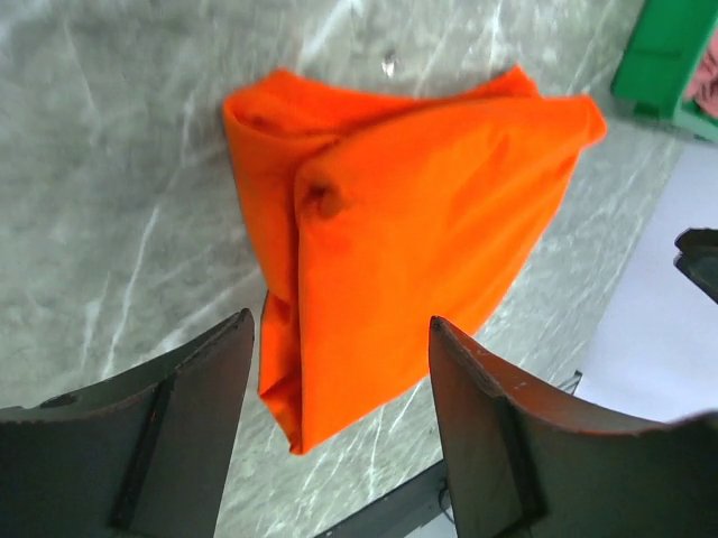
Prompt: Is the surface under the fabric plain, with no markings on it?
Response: No, it has pale marble-like veins.

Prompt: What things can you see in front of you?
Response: I can see a bunched orange cloth item on a grey marbled surface, part of a green bin with something pink in it, a white surface, and some dark objects at the edges.

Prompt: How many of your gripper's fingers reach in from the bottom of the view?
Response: Two.

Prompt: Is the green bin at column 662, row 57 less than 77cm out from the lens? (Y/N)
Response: Y.

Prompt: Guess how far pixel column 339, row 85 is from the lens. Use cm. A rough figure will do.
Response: 22cm.

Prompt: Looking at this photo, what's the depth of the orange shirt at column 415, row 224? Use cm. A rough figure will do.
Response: 23cm.

